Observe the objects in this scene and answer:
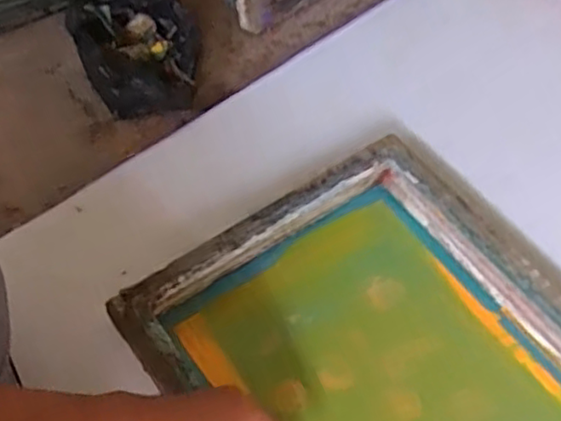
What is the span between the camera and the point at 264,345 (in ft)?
2.111

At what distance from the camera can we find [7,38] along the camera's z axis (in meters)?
0.845

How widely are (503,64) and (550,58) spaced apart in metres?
0.059

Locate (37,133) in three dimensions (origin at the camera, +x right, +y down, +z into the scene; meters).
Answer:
(-0.303, -0.097, 0.797)

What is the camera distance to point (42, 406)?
1.359ft

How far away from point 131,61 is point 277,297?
32.7cm

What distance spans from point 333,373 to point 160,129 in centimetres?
35.5

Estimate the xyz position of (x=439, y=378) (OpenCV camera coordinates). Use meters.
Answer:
(0.147, 0.162, 0.653)

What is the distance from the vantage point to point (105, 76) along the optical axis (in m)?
0.748

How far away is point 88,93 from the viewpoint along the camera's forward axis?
0.840 meters

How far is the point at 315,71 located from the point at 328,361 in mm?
365

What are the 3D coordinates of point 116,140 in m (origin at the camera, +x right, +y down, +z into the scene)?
(-0.202, -0.085, 0.800)

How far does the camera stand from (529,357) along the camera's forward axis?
0.680 metres

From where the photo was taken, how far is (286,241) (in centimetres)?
70.2

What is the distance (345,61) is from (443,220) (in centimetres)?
24.9

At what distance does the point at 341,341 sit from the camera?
66.0 centimetres

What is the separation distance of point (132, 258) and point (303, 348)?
0.203 metres

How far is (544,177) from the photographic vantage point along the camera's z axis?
830 mm
